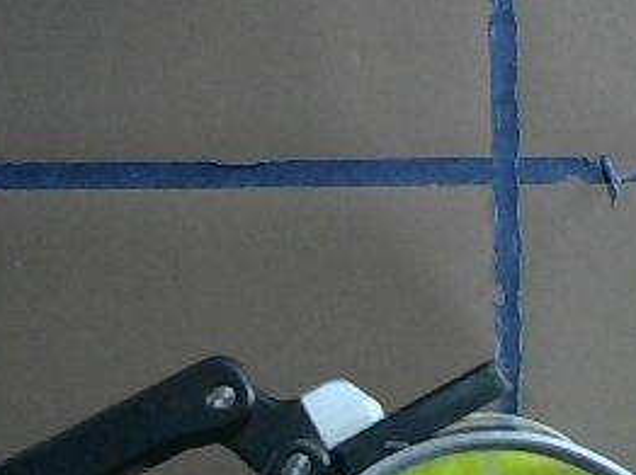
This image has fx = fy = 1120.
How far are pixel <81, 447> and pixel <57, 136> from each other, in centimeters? Somewhere around 22.8 cm.
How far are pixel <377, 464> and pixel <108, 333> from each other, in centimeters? Somewhere around 22.2 cm.
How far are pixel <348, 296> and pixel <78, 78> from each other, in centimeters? Somewhere around 12.9 cm.
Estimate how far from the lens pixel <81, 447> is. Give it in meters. Close to 0.213 m.
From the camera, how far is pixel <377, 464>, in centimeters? 21.1 cm, roughly.
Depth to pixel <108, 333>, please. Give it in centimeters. The camera is 41.5 cm from pixel <108, 333>.
